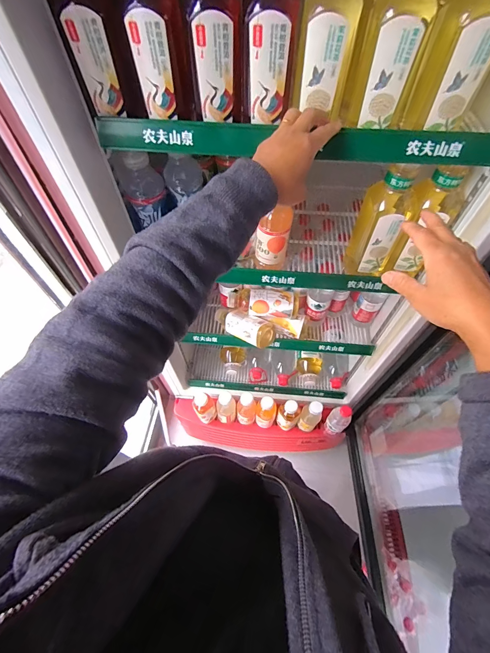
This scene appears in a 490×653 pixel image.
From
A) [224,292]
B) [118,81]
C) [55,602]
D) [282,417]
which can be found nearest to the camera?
[55,602]

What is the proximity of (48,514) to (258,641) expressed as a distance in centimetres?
14.4

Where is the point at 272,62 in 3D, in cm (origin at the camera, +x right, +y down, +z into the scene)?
(3.1, -29.7, 35.0)

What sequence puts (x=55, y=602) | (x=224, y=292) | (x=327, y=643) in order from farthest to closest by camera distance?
(x=224, y=292) > (x=327, y=643) > (x=55, y=602)

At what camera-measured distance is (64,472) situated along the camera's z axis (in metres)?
0.194

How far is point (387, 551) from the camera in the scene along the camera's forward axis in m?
0.906

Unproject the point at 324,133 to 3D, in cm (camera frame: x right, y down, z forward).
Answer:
(9.2, -22.3, 35.9)

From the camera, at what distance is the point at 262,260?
630 mm

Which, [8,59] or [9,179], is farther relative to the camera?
[9,179]

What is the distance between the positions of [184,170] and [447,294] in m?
0.462

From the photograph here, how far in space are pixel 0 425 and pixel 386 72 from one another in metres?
0.490

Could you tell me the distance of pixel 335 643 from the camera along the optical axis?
0.179 meters

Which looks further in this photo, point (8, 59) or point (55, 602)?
point (8, 59)

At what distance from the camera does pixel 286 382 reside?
3.586 ft

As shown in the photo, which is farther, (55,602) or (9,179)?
(9,179)

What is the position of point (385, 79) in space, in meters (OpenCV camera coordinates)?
(0.161, -0.282, 0.355)

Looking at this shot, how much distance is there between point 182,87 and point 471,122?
1.343 ft

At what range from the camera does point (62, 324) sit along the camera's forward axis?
236mm

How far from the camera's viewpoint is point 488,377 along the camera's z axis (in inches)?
9.94

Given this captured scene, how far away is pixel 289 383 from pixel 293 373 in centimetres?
4.2

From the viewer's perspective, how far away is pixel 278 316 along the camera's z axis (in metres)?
0.802

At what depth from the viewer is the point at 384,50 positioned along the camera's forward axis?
0.336 metres

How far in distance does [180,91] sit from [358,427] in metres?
1.012
